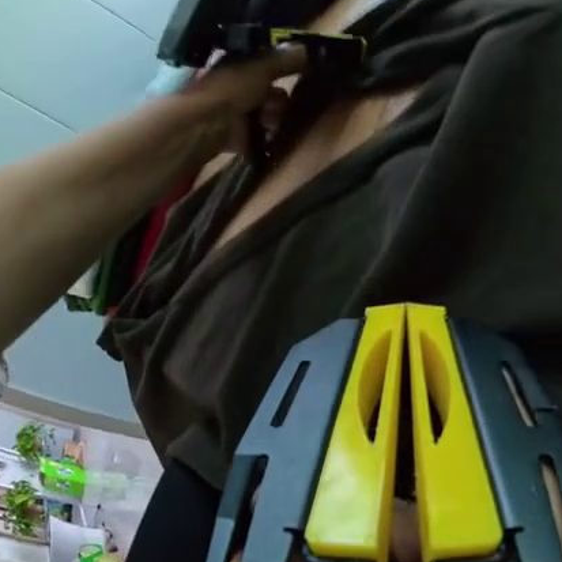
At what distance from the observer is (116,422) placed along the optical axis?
1493 mm

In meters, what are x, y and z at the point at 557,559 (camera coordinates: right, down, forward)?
(0.043, 0.047, 0.039)

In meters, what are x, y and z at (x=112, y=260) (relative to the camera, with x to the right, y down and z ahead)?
(-0.309, -0.042, 0.682)

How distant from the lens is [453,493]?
0.189 ft

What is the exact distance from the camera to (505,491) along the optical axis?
5.4cm

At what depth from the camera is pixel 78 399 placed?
1.42 meters

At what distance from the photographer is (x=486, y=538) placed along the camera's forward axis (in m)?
0.05

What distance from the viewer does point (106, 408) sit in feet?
4.84

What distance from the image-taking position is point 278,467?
73 millimetres

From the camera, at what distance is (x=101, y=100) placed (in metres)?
1.48

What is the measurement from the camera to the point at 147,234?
733 mm
